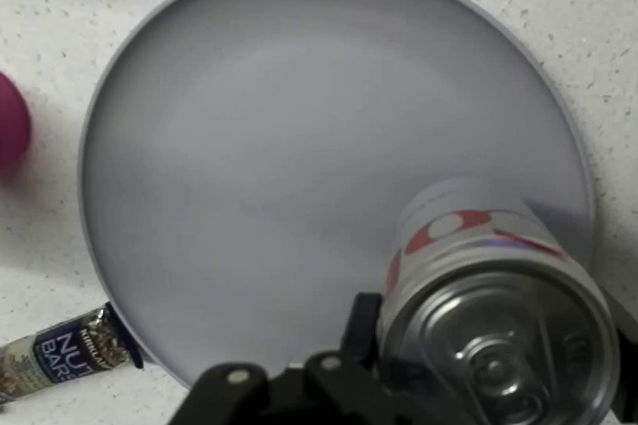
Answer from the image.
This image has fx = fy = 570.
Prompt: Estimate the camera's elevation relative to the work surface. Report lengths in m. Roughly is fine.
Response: 0.28

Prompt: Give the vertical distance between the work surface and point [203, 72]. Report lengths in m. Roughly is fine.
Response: 0.00

